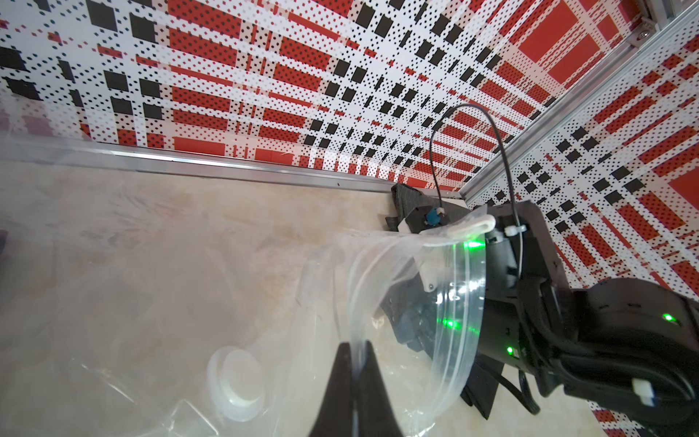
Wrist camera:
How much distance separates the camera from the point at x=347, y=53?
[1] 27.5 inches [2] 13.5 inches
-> 2
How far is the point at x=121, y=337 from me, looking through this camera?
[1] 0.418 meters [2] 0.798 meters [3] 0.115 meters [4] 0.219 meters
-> 4
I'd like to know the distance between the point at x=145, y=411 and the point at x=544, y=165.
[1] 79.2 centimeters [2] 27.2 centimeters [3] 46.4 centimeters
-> 1
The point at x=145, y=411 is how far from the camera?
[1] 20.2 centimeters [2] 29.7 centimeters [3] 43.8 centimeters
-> 1
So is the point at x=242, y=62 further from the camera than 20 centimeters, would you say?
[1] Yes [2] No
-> 1
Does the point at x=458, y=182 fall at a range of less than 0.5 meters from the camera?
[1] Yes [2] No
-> 2
